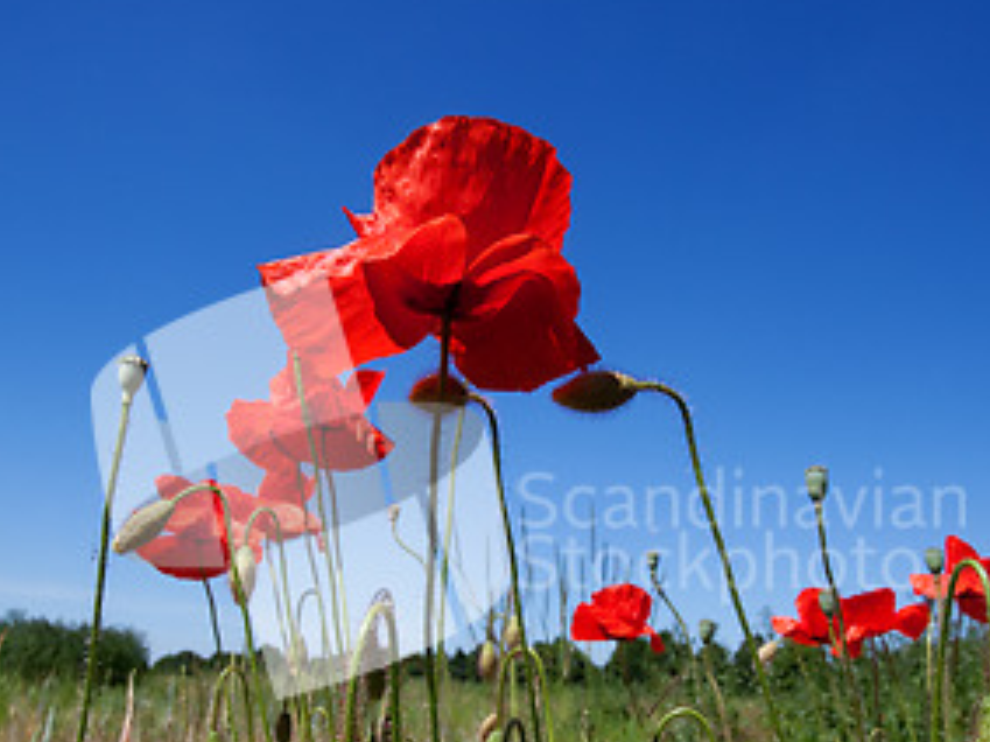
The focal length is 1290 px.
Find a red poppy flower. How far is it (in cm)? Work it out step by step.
Position in the image: (449, 260)
Edges: (278, 316), (568, 222)
Size in pixels = √((568 − 278)² + (316 − 222)²) = 305 px
Actual size ≈ 6.3 cm
Depth = focal length × actual size / size in pixels = 1290 × 6.3 / 305 = 26.6 cm
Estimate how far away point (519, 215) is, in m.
0.27
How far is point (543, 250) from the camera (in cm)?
26.2
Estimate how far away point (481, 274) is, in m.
0.27
